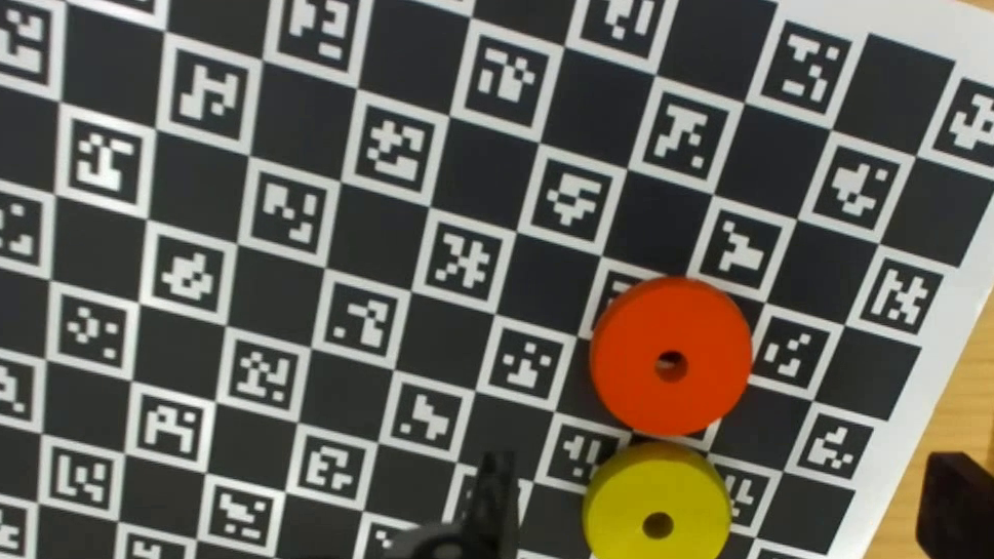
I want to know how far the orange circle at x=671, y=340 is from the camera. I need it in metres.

0.169 metres

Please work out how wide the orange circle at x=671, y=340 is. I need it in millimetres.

36 millimetres

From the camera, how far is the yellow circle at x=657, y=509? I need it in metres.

0.183 metres

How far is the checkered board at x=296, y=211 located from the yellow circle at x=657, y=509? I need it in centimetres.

10.9 centimetres

